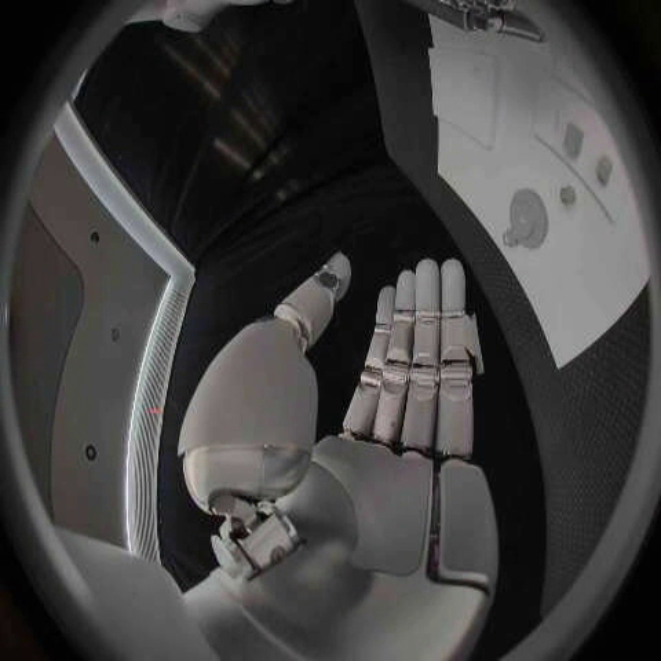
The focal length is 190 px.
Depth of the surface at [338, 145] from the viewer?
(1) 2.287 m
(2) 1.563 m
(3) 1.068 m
(3) 1.068 m
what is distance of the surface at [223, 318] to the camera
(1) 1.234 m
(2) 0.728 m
(1) 1.234 m
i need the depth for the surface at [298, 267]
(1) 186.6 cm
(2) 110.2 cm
(2) 110.2 cm
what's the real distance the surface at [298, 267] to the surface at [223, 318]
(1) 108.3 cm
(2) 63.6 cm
(2) 63.6 cm
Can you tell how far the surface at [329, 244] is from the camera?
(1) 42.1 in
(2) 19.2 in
(1) 42.1 in
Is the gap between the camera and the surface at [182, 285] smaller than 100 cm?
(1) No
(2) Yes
(1) No
